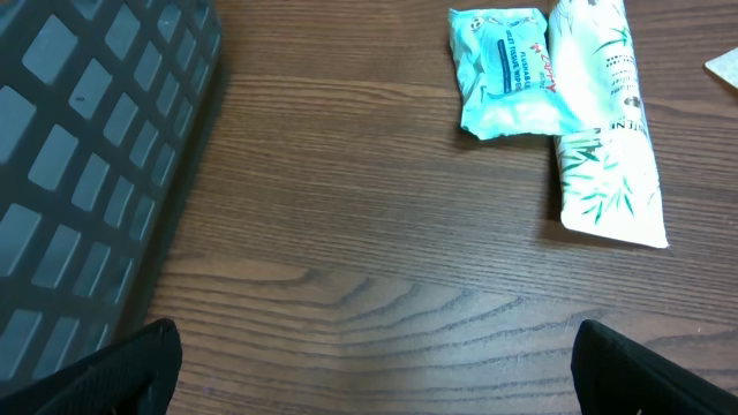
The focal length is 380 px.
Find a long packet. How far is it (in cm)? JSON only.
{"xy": [611, 188], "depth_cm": 22.4}
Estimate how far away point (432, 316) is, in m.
0.230
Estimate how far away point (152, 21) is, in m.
0.201
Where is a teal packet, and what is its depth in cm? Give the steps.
Position in the image: (513, 103)
Opposite edges: (458, 78), (551, 66)
Size in pixels = √((551 − 458)² + (78 − 66)²) = 94 px
True size ≈ 6.5 cm
Depth = focal length × true size / size in pixels = 380 × 6.5 / 94 = 26.3 cm
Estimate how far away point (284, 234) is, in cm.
26.2
